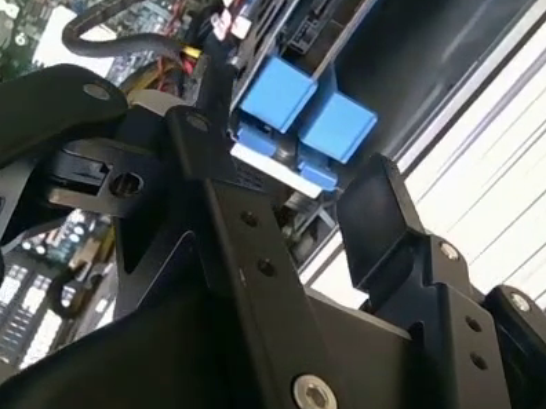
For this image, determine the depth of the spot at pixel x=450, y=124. It's roughly 20.9 cm from the lens.
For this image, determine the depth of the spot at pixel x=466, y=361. It's roughly 8.7 cm from the lens.
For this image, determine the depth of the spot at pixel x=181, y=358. It's roughly 7.2 cm from the lens.
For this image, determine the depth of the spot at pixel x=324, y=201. It's roughly 26.1 cm from the lens.
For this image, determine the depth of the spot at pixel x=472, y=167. It's roughly 40.8 cm from the lens.
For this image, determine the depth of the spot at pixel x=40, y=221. It's roughly 9.8 cm from the lens.
